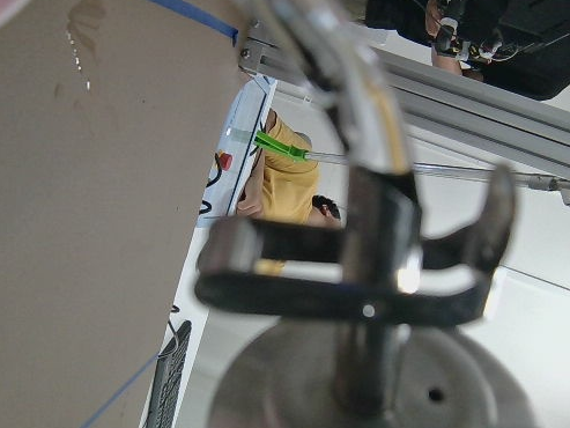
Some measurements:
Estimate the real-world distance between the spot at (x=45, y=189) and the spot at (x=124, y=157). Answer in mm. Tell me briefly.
Somewhere around 92 mm.
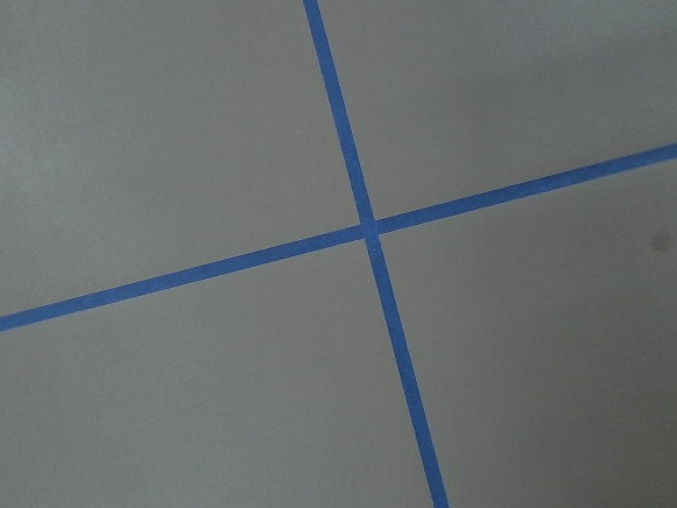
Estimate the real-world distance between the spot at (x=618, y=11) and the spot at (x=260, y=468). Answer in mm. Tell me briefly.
Somewhere around 407 mm.
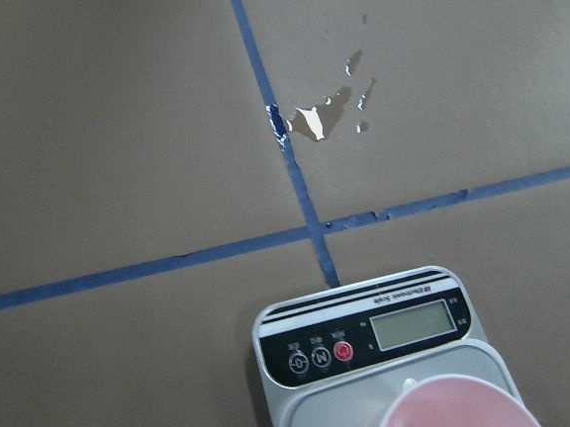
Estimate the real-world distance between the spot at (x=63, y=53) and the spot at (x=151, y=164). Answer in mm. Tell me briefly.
Somewhere around 132 mm.
